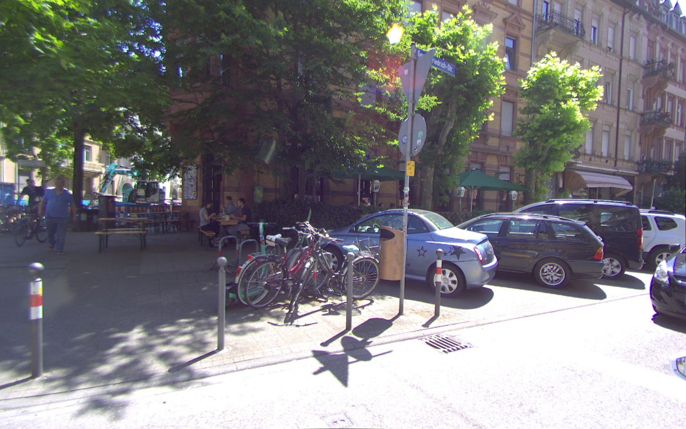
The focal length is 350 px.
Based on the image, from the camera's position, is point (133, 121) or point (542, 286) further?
point (133, 121)

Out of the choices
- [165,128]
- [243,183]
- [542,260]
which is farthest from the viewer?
[243,183]

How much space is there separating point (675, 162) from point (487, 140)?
19.1 meters

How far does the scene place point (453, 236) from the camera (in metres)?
6.38

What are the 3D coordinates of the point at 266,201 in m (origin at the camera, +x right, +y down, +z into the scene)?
(-2.61, -0.48, 11.59)

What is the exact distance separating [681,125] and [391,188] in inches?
1268

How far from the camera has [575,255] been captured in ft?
23.9

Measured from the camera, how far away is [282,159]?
345 inches

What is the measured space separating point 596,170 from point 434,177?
55.7ft

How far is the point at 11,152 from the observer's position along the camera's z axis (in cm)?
2588

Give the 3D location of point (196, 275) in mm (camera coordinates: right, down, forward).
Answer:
(-2736, 1028, 6457)

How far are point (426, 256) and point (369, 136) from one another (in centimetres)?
376

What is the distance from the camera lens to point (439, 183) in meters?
14.2

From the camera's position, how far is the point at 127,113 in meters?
8.30

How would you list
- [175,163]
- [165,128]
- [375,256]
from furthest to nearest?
[175,163], [165,128], [375,256]

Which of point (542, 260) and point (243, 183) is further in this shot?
point (243, 183)

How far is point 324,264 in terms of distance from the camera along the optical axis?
5077 mm

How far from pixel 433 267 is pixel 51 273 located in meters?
6.91

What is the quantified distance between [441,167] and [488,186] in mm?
5776

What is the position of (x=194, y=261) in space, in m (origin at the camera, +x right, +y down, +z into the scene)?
(-3.27, 0.92, 7.59)

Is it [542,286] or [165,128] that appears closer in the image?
[542,286]

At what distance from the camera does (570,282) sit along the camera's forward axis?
756cm

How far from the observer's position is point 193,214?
49.6 ft
